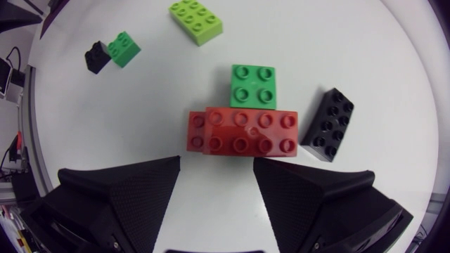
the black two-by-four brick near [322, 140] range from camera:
4 in
